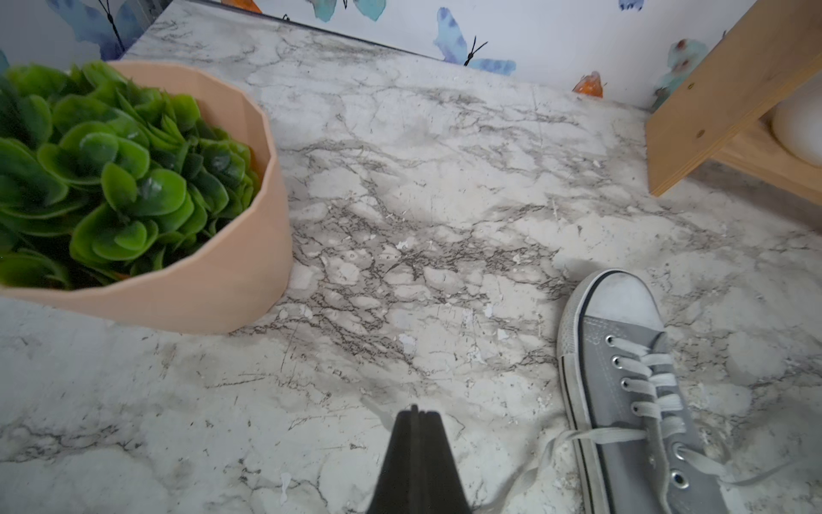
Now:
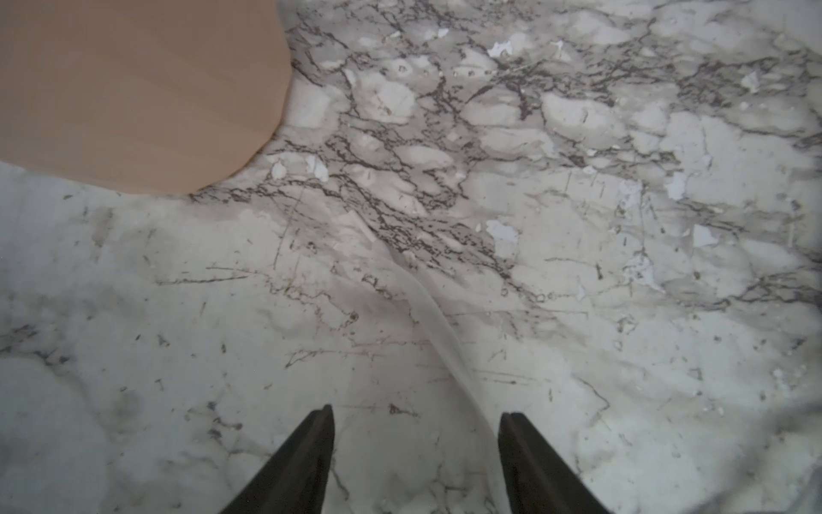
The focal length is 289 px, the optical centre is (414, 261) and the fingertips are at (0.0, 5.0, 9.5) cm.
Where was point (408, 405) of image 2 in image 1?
[360, 442]
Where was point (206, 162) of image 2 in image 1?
[245, 314]
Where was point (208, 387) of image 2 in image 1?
[239, 449]
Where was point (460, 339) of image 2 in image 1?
[388, 401]
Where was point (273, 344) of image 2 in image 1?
[281, 417]
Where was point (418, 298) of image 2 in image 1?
[365, 380]
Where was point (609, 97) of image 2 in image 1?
[455, 268]
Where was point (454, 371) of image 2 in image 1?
[385, 419]
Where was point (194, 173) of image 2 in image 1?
[236, 320]
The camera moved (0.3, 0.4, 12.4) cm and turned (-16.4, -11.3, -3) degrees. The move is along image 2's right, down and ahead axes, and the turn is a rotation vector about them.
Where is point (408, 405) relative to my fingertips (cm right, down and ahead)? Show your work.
Same point in image 1: (360, 442)
Lens distortion: small, but non-square pixels can throw off triangulation
Depth by eye ≈ 11.5 cm
Right of the camera ≈ -0.3 cm
Down from the camera ≈ 5.4 cm
From the fingertips = (right, down, depth) − fingertips = (-0.3, 5.4, 11.5) − (0.0, 5.0, 9.5) = (-0.3, 0.4, 2.0) cm
Between the fingers? no
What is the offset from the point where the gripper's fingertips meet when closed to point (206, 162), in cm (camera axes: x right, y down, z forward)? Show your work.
Same point in image 1: (245, 314)
Lens distortion: small
Corrected for the turn = (245, 314) rotated by (16.4, 11.3, 3) degrees = (315, 223)
Disparity in x = 315 − 206 = 109 px
Pixels from centre = 315 − 414 = -99 px
Depth = (focal length × move right − pixels from centre × move ahead) / disparity = (289 × 0.3 − (-99) × 12.4) / 109 = (86.7 − (-1227.6)) / 109 = 1314.3 / 109 = 12.1 cm
Right of the camera ≈ -8.8 cm
Down from the camera ≈ -3.9 cm
From the fingertips = (right, down, depth) − fingertips = (-8.8, -3.9, 12.1) − (0.0, 5.0, 9.5) = (-8.8, -8.9, 2.6) cm
Between the fingers? no
